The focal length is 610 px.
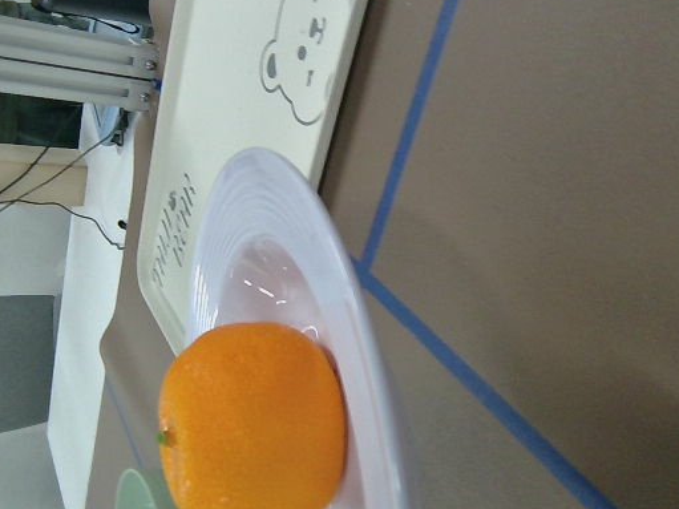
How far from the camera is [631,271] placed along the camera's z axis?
0.239 meters

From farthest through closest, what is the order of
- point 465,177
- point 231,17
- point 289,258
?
point 231,17, point 465,177, point 289,258

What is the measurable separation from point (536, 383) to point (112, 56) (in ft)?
1.855

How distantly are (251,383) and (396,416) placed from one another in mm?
68

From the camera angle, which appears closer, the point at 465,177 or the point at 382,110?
the point at 465,177

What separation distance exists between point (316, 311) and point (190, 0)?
1.609 feet

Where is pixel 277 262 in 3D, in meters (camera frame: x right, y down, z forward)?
(-0.021, 0.003, 0.209)

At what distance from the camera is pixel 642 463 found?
9.29 inches

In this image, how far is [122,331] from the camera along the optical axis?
804 millimetres

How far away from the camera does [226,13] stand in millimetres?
514

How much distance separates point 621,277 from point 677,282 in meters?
0.022

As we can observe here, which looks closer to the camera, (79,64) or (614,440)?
(614,440)

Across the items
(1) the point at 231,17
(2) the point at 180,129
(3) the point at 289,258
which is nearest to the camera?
(3) the point at 289,258

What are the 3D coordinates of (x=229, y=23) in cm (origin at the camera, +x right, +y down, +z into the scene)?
(-9.3, -19.6, 51.2)

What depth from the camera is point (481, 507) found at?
0.998ft

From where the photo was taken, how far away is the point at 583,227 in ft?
0.839

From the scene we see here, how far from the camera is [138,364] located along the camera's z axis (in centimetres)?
74.3

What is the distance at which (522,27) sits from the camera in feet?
0.913

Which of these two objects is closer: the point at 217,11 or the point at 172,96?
the point at 217,11

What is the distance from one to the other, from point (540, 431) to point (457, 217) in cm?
10.8

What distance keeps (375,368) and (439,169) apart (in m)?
0.218

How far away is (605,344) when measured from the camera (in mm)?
248

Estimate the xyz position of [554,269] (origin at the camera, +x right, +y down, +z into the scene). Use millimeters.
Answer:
(93, 6, 268)
